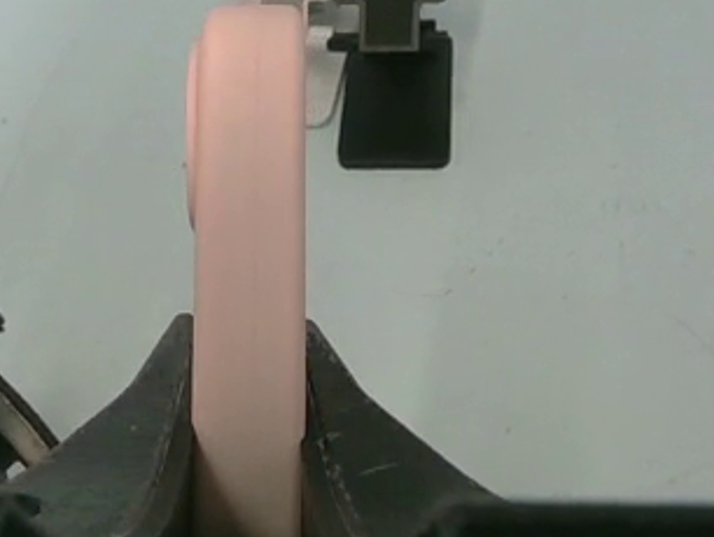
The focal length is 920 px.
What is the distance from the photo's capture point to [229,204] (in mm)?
96

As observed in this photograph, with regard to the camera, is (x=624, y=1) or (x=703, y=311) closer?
(x=703, y=311)

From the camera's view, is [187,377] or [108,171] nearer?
[187,377]

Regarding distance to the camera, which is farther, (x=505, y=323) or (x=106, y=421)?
(x=505, y=323)

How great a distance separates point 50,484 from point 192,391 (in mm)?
22

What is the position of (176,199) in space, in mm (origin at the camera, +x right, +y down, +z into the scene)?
(-116, -44, 575)

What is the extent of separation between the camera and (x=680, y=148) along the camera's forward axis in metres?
0.56

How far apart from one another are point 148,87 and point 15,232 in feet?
0.47

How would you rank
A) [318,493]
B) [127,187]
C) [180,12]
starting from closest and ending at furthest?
[318,493], [127,187], [180,12]

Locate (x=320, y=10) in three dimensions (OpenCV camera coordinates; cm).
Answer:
(-2.3, -16.3, 57.2)

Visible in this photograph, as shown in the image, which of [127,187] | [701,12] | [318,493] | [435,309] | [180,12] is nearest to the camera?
[318,493]

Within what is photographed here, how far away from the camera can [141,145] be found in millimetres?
603

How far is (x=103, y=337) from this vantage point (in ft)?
1.71

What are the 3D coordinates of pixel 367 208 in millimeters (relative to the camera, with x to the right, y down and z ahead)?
(5, -36, 558)

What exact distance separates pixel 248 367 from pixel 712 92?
1.811ft

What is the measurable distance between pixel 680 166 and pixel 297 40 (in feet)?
1.63

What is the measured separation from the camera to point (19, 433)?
29.2 centimetres

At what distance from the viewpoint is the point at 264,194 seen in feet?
0.32

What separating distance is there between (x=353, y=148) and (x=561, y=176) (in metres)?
0.13

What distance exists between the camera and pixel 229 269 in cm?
9.7

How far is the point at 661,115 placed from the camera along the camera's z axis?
1.900ft

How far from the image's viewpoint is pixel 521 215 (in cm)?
54.6

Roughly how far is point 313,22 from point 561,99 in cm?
16.5
